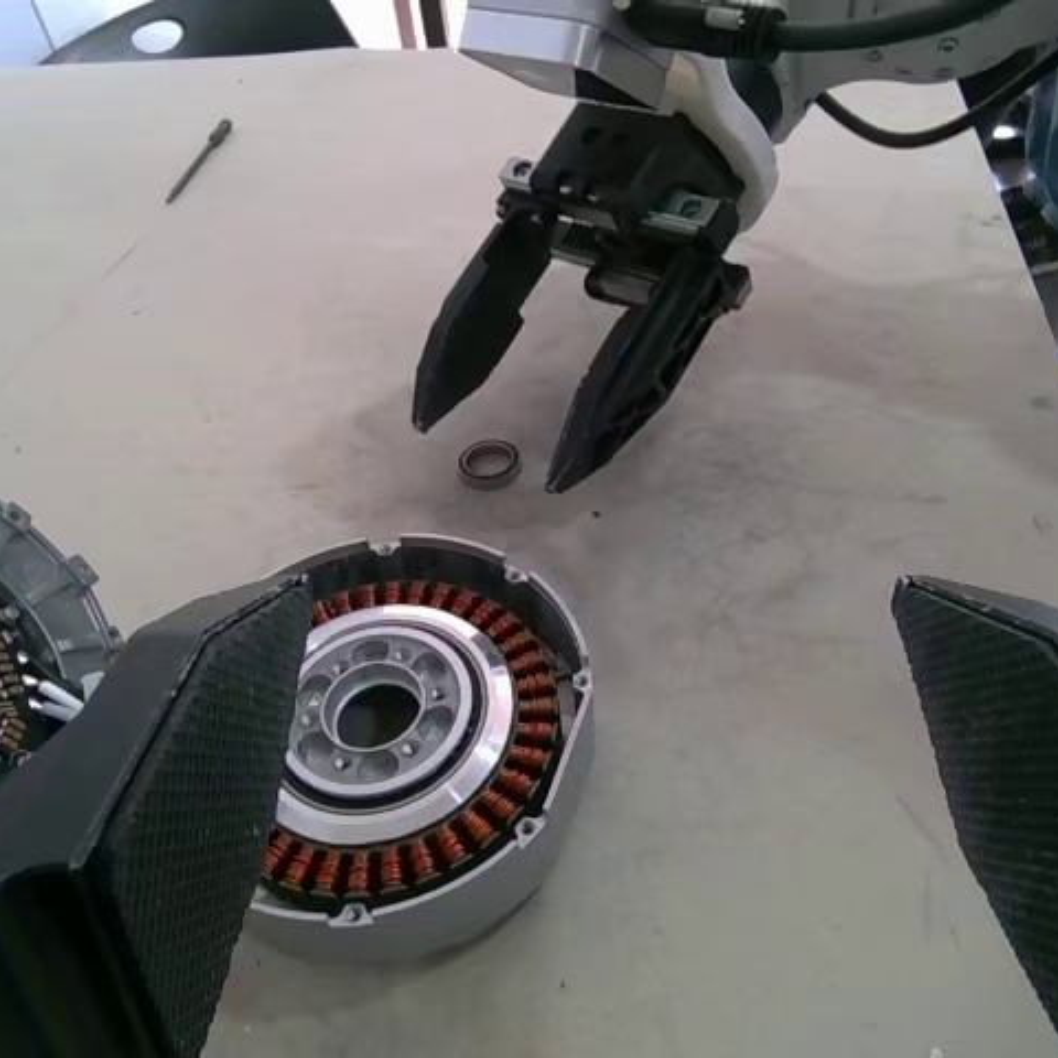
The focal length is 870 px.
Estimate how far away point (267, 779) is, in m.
0.090
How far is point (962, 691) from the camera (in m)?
0.089
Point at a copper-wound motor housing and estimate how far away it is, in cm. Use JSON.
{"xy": [439, 754], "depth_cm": 17.5}
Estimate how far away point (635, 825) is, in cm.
19.1
